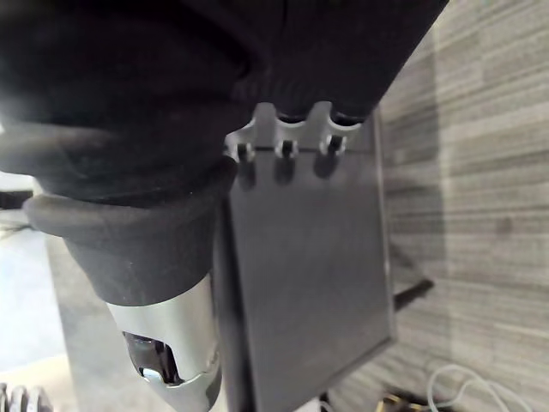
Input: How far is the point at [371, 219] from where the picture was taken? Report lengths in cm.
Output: 44.5cm
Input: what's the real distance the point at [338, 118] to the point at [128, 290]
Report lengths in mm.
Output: 92mm
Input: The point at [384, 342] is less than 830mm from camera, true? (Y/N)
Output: Y
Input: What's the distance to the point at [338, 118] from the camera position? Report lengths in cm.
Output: 10.1cm
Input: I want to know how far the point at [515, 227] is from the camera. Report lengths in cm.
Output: 49.5cm
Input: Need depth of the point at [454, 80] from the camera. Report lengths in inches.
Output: 21.4in
